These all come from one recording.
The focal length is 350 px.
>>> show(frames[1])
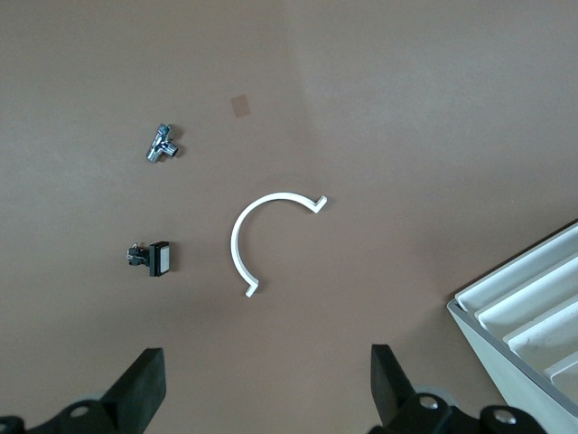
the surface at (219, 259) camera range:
22.2 inches
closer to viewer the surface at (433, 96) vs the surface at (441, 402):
The surface at (441, 402)
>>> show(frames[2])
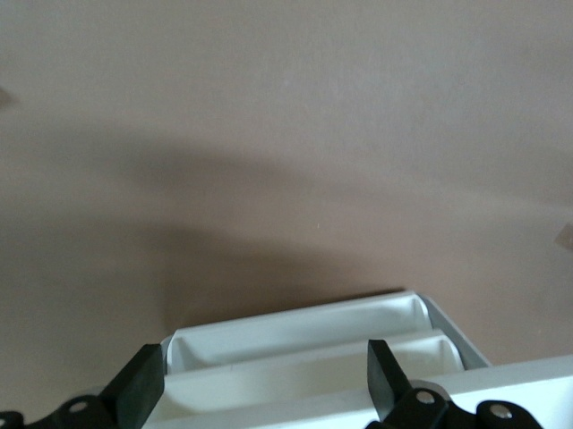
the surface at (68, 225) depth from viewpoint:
12.8 inches
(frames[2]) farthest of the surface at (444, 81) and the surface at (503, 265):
The surface at (503, 265)
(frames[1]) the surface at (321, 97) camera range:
20.9 inches
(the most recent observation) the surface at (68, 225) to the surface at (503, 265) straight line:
17.4 inches
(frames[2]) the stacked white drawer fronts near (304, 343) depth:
13.9 inches
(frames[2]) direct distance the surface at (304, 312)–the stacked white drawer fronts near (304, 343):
1.2 inches
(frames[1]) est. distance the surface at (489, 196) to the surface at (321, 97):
12.2 inches
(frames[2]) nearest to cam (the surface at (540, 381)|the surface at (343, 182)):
The surface at (540, 381)
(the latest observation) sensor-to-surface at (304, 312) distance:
14.0 inches
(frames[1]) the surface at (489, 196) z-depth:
21.9 inches
